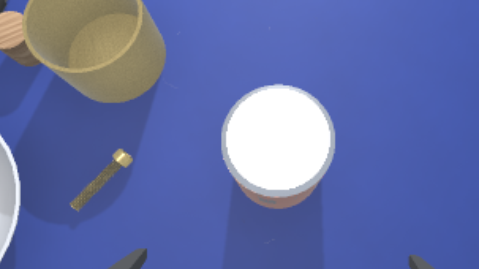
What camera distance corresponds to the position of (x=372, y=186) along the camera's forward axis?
392mm

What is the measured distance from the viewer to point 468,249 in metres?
0.374

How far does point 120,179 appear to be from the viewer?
411mm

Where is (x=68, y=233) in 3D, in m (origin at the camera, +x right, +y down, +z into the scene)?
(-0.138, 0.080, 0.405)

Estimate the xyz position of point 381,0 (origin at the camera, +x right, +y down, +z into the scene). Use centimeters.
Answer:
(13.8, -12.9, 43.0)

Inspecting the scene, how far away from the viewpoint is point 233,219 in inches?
15.59

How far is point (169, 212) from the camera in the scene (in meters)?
0.402

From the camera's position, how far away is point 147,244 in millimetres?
397

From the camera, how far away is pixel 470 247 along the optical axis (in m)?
0.374

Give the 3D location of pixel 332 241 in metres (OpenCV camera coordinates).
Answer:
(0.078, 0.088, 0.385)

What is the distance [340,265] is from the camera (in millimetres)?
381

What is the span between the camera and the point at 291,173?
11.43 inches
